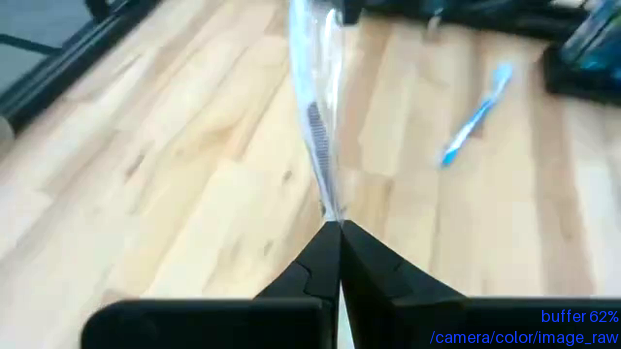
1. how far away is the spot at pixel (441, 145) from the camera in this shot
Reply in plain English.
Maybe 34.0 centimeters.
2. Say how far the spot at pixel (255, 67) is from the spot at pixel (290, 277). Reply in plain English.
About 38.2 centimeters, straight-line.
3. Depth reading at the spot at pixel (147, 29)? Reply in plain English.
About 44.7 centimeters from the camera.
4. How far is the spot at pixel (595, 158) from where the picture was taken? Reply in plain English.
I'd say 33.3 centimeters.
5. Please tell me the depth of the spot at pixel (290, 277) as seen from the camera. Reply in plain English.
6.5 centimeters from the camera.
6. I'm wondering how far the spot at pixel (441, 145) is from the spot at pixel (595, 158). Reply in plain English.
Roughly 16.5 centimeters in a straight line.
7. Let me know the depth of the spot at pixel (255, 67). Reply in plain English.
I'd estimate 40.4 centimeters.
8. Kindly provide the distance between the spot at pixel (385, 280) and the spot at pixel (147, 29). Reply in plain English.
My estimate is 51.5 centimeters.
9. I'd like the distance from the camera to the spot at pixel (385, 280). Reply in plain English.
Somewhere near 6.5 centimeters.
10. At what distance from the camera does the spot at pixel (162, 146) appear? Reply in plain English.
Somewhere near 33.3 centimeters.
